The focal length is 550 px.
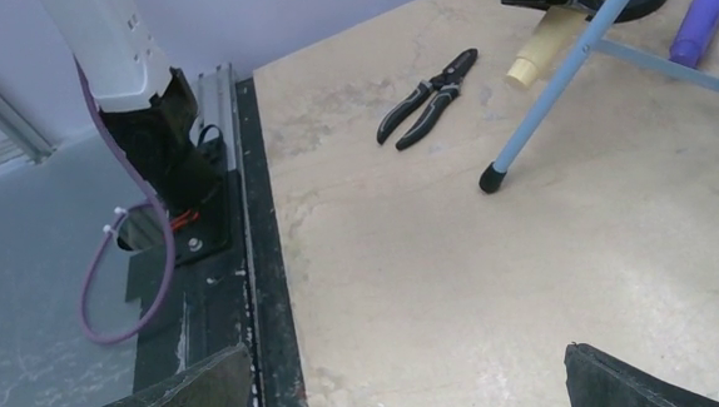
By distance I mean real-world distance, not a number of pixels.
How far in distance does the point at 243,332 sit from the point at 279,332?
3.4cm

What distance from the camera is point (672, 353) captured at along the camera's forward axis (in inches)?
13.31

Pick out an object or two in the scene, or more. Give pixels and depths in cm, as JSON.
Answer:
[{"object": "pliers", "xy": [442, 98], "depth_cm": 60.3}]

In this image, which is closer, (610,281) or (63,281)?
(610,281)

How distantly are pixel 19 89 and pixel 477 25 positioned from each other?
2.106 ft

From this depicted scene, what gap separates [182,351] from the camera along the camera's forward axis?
491 millimetres

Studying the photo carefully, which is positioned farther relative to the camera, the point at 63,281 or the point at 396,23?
the point at 396,23

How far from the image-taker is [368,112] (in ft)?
2.156

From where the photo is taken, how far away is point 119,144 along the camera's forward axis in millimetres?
539

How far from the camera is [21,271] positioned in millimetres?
668

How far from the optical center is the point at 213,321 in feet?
1.664

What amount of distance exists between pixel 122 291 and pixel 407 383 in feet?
1.098

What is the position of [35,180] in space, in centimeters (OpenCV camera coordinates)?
(-45.4, -3.1, 81.5)

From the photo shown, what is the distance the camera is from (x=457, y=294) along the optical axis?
0.434 metres

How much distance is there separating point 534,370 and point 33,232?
640mm

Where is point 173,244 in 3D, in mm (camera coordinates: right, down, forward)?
(-187, 42, 571)

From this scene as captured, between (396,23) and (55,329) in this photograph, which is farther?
(396,23)

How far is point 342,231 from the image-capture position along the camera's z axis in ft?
1.754
